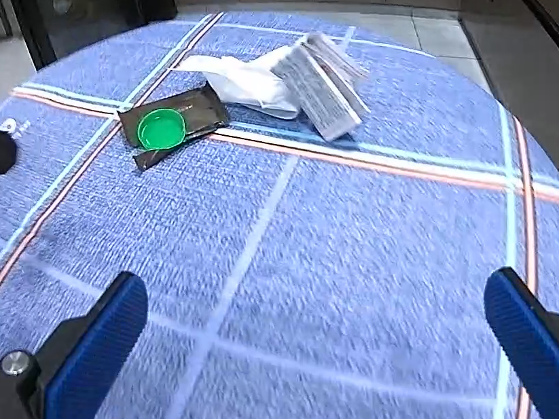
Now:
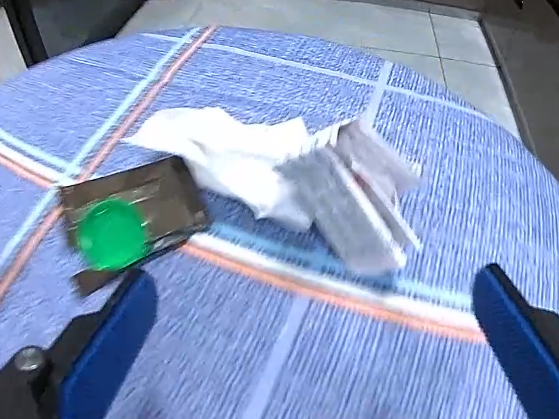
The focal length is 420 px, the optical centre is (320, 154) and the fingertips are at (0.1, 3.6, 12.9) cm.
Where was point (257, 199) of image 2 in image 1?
[260, 98]
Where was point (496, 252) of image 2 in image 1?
[433, 129]
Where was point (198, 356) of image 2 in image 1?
[222, 196]
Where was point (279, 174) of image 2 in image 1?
[274, 76]
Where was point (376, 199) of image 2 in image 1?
[337, 80]
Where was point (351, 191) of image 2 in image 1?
[319, 74]
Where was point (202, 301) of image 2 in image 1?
[225, 164]
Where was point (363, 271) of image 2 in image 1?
[334, 135]
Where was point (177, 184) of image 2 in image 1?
[206, 101]
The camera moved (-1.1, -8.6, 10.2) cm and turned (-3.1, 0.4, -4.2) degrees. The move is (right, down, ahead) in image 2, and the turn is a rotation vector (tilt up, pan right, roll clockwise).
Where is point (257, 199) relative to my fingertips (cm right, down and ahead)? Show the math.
Match in image 1: (260, 98)
Lens distortion: small
Corrected for the turn = (260, 98) rotated by (3.1, -0.4, 4.2) degrees = (262, 70)
Parallax in y = 70 - 199 = -129 px
Pixels from centre = 70 - 154 = -84 px
Depth = (focal length * move down - pixels from centre * move ahead) / parallax = (420 * (-8.6) - (-84) * 10.2) / (-129) = (-3612 - (-856.8)) / (-129) = -2755.2 / (-129) = 21.4 cm
Right of the camera = (x - centre x) * depth / focal length = (257 - 320) * 21.4 / 420 = -3.2 cm
Down from the camera = (y - centre y) * depth / focal length = (199 - 154) * 21.4 / 420 = 2.3 cm
Offset = (right, down, depth) - fingertips = (-3.2, 2.3, 21.4) - (0.1, 3.6, 12.9) = (-3.3, -1.3, 8.5) cm
Would the fingertips close on that exact spot? no
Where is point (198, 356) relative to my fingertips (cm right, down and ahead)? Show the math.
Match in image 1: (222, 196)
Lens distortion: too large to triangulate
Depth by eye: about 17.2 cm
Right of the camera: about -5.6 cm
Down from the camera: about 9.3 cm
Offset = (right, down, depth) - fingertips = (-5.6, 9.3, 17.2) - (0.1, 3.6, 12.9) = (-5.7, 5.7, 4.3) cm
Would the fingertips close on that exact spot? no
